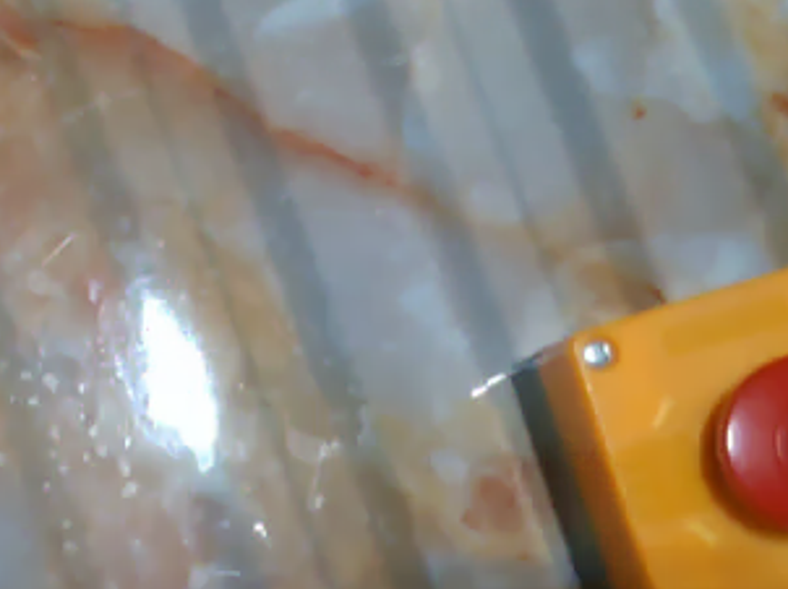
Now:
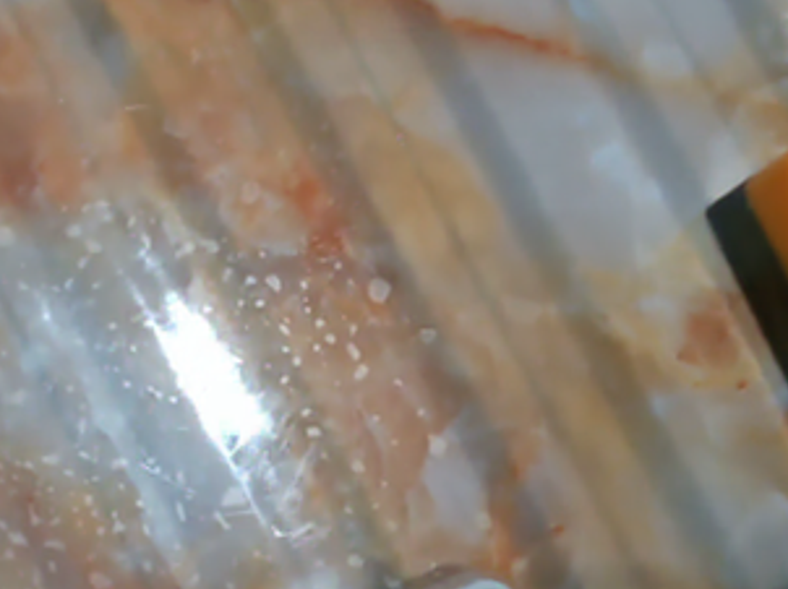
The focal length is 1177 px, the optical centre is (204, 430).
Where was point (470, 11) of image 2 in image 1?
[296, 122]
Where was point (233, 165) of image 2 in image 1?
[25, 252]
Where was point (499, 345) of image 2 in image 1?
[278, 482]
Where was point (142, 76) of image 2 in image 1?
out of view
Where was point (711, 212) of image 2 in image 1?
[516, 372]
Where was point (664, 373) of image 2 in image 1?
[444, 535]
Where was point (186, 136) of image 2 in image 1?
out of view
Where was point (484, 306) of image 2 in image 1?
[267, 438]
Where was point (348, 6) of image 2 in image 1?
[169, 98]
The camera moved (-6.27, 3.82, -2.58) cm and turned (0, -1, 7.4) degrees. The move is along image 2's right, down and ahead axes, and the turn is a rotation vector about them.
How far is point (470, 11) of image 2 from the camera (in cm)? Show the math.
Same point in image 1: (296, 122)
Lens distortion: small
With the camera's turn undone = (296, 122) rotated by (0, 1, -7.4) degrees = (276, 111)
Disparity in x = 276 - 470 = -194 px
Pixels from centre = 276 - 204 = 72 px
Depth = (focal length * move right - pixels from centre * move ahead) / disparity = (1177 * (-6.27) - 72 * (-2.58)) / (-194) = (-7379.79 - (-185.76)) / (-194) = -7194.03 / (-194) = 37.1 cm
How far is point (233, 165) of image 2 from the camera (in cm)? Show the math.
Same point in image 1: (25, 252)
Lens distortion: small
With the camera's turn undone = (25, 252) rotated by (0, 1, -7.4) degrees = (25, 276)
Disparity in x = 25 - 233 = -208 px
Pixels from centre = 25 - 204 = -179 px
Depth = (focal length * move right - pixels from centre * move ahead) / disparity = (1177 * (-6.27) - (-179) * (-2.58)) / (-208) = (-7379.79 - 461.82) / (-208) = -7841.61 / (-208) = 37.7 cm
